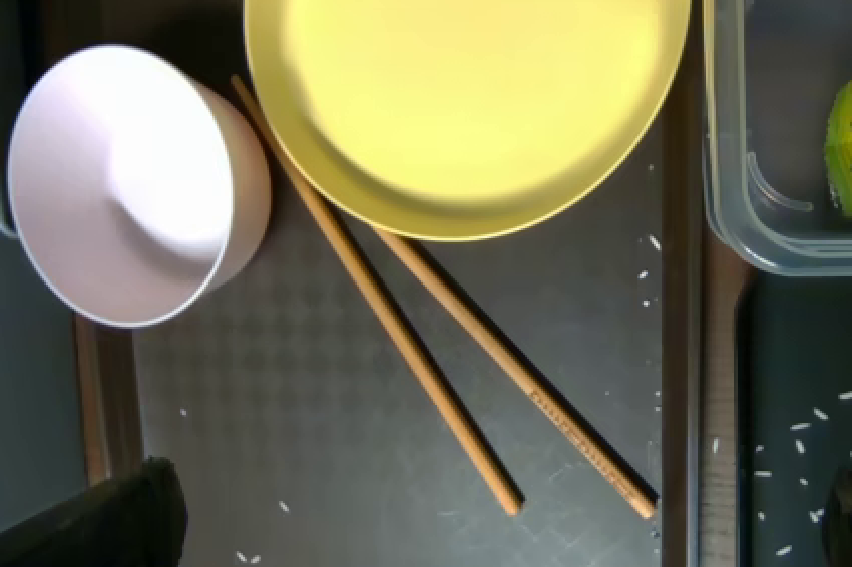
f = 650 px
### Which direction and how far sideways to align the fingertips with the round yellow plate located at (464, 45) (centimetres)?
1.5 centimetres left

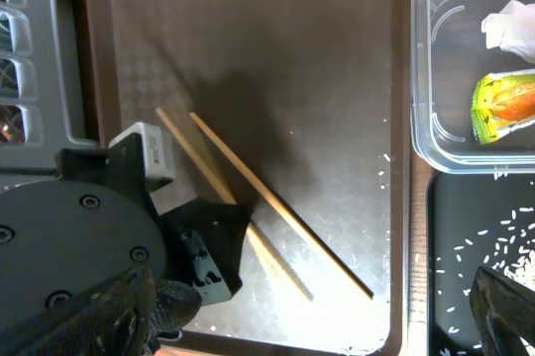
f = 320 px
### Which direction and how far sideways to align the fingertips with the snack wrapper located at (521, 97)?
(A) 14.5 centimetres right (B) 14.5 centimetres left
A

